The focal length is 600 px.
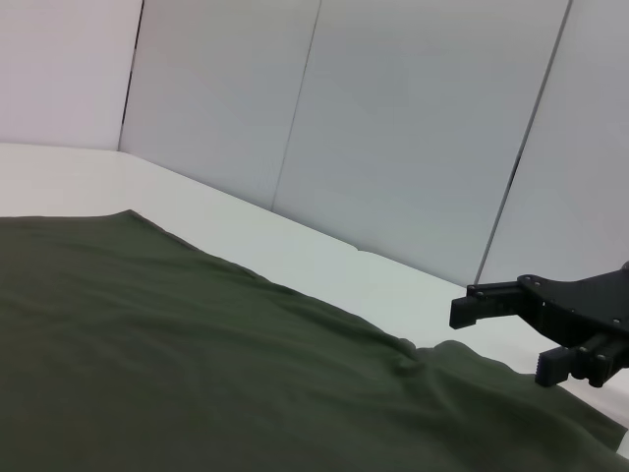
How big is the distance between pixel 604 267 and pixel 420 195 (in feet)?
0.887

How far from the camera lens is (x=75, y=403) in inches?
14.48

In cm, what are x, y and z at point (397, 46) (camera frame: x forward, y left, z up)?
(90.7, -13.5, 29.2)

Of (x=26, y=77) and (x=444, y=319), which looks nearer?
(x=444, y=319)

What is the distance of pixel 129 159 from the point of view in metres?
1.161

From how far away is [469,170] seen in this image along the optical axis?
0.870 m

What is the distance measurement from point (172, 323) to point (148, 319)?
0.78 inches

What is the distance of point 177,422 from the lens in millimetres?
375

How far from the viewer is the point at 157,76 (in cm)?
115.4

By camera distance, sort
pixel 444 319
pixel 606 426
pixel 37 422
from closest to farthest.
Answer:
1. pixel 37 422
2. pixel 606 426
3. pixel 444 319

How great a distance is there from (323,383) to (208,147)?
0.732 meters

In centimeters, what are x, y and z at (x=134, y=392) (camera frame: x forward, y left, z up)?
(39.4, 11.4, -10.0)

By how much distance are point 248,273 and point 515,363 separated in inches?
11.90

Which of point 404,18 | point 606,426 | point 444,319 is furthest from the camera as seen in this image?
point 404,18

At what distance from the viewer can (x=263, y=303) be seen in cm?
61.1

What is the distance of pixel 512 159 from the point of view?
837 mm

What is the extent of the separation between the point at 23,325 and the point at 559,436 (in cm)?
40.9

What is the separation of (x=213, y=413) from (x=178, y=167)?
0.828 meters

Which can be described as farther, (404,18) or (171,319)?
(404,18)

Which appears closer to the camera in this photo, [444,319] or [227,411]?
[227,411]

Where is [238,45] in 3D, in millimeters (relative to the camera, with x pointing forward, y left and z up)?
(1058, 122, 342)

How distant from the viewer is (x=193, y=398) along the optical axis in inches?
15.95

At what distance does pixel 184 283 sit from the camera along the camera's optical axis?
608 millimetres
